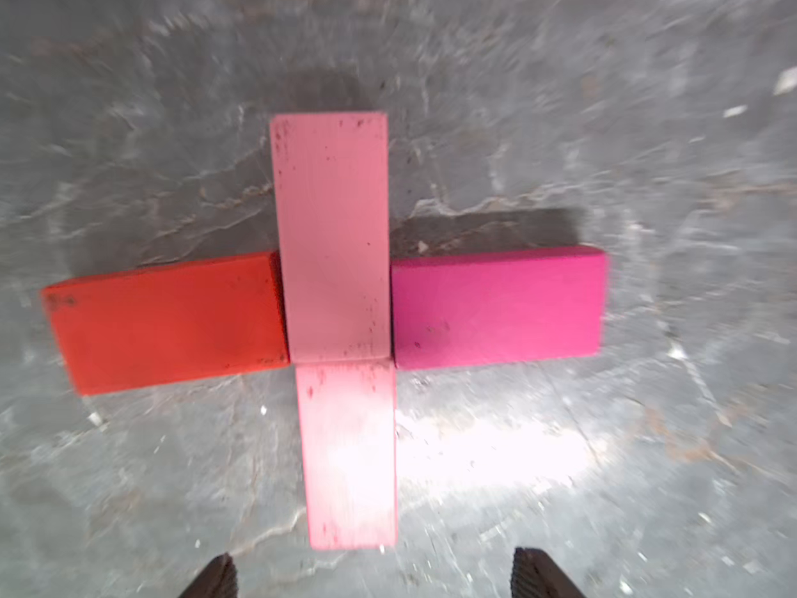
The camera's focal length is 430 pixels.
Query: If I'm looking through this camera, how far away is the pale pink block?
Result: 0.130 m.
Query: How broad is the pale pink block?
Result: 0.029 m.
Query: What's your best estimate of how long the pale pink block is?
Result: 0.059 m.
